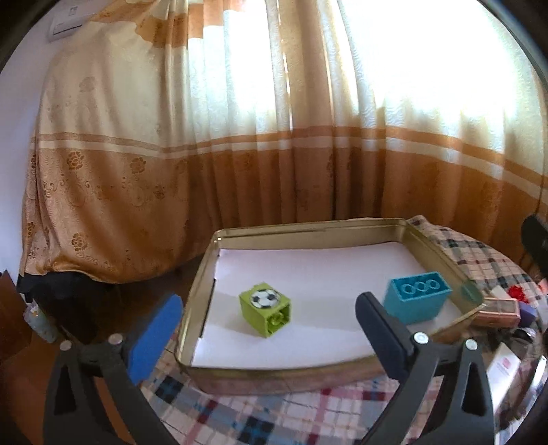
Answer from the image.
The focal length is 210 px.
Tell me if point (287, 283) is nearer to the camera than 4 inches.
No.
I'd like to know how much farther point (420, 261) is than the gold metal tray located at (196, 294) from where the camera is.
~2 inches.
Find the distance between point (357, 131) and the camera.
~20 inches.
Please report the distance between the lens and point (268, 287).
~8 inches.
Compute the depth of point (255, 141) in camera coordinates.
~30 inches.
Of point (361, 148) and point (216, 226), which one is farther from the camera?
Point (216, 226).
